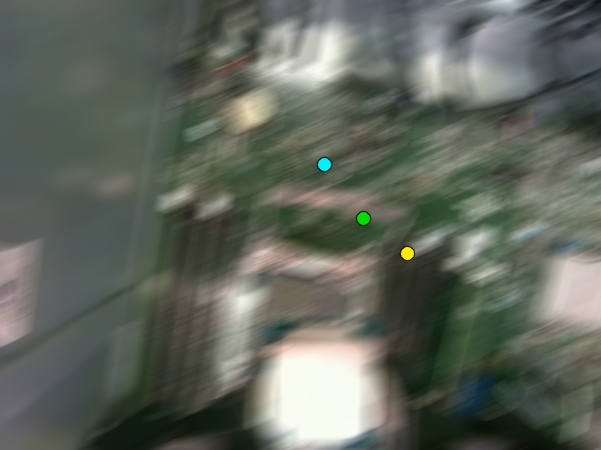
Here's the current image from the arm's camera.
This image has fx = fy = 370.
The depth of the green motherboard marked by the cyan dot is 22 cm.
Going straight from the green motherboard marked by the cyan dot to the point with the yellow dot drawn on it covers 7 cm.
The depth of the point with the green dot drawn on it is 22 cm.
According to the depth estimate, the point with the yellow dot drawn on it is 21 cm from the camera.
